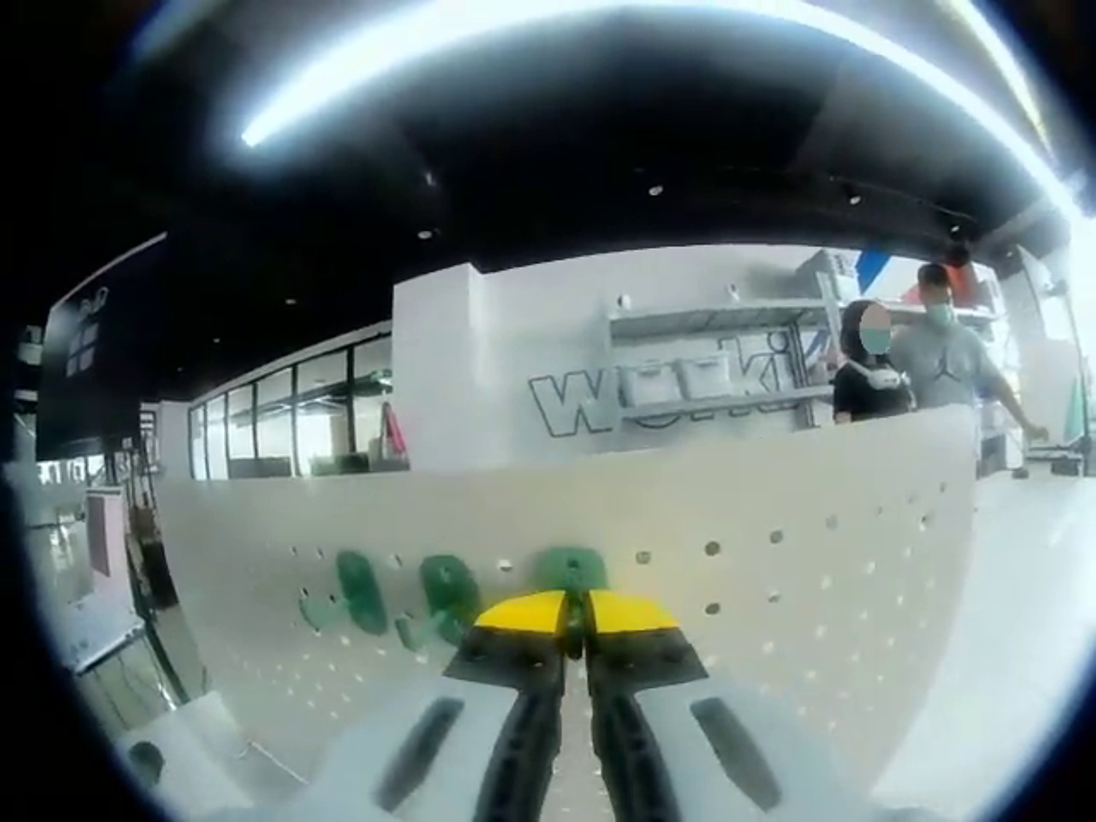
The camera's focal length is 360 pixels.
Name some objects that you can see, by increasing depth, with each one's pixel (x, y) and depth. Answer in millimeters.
- green plastic hook: [572, 571]; 122 mm
- green plastic hook: [451, 589]; 129 mm
- green plastic hook: [360, 598]; 135 mm
- white storage bin: [708, 377]; 1904 mm
- white storage bin: [846, 288]; 1926 mm
- white storage bin: [653, 382]; 1985 mm
- metal wall shelf: [804, 394]; 2053 mm
- metal wall shelf: [742, 315]; 2107 mm

